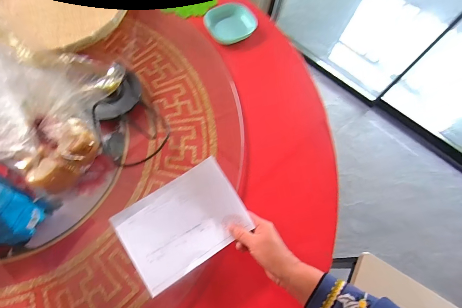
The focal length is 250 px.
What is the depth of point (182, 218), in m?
0.410
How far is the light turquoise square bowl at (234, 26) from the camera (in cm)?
67.9
